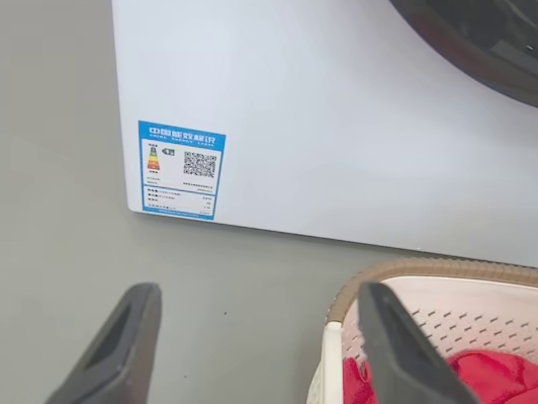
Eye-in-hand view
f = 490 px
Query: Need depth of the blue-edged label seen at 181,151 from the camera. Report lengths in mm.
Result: About 382 millimetres.
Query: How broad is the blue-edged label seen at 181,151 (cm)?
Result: Somewhere near 6.4 centimetres.
